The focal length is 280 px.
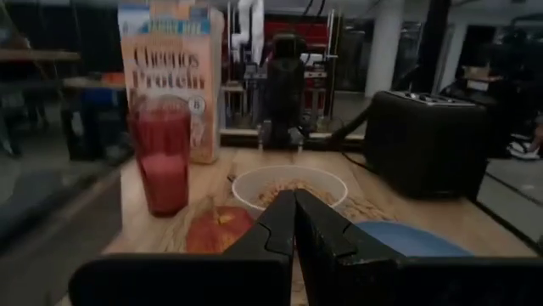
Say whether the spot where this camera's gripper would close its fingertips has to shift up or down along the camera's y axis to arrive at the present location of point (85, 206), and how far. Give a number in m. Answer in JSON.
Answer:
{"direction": "down", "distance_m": 0.037}

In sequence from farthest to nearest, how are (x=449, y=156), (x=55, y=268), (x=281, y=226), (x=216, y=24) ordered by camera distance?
(x=216, y=24), (x=449, y=156), (x=55, y=268), (x=281, y=226)

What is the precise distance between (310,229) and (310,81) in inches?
21.91

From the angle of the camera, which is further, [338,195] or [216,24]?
[216,24]

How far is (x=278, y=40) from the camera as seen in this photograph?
0.586m

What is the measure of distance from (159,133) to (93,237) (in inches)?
6.00

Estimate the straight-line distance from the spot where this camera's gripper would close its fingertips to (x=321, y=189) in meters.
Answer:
0.301

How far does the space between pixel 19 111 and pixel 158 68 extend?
3.900m

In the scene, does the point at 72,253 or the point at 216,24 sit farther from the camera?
the point at 216,24

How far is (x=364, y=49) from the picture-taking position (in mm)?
5346

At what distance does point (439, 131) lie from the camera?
471mm

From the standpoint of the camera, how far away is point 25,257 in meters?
0.233

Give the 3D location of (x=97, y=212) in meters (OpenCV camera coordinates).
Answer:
(-0.213, 0.069, 0.330)

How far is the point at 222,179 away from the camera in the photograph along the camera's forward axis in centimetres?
56.8

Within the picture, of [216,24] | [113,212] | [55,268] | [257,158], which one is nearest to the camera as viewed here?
[55,268]

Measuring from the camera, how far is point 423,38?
66.5 cm

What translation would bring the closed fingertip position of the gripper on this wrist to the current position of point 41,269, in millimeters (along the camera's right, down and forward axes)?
(-224, 86, 141)

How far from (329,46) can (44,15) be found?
4112 millimetres

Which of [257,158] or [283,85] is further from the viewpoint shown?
[257,158]

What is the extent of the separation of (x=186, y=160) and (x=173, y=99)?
0.802 feet

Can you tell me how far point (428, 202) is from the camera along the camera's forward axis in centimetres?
51.3

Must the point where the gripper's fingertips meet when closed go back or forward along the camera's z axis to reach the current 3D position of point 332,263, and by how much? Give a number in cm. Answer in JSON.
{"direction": "back", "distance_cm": 4.7}

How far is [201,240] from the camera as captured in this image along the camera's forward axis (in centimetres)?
24.4

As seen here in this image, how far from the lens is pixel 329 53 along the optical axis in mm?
4757

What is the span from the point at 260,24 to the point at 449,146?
8.089 ft

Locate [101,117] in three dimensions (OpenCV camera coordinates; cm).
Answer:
(-174.6, -38.7, 276.9)

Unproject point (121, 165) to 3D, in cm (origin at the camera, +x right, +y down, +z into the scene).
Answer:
(-34.5, 2.1, 62.1)
